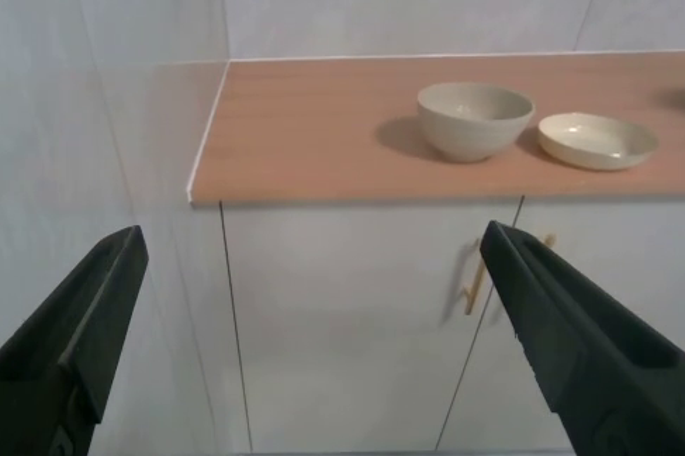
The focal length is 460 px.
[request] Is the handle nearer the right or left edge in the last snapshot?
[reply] Right
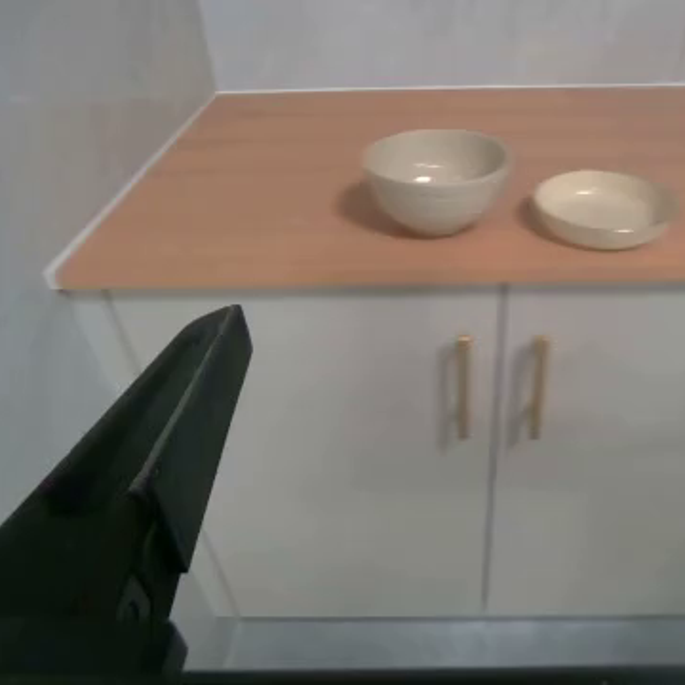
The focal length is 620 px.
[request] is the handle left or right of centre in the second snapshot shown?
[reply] Right
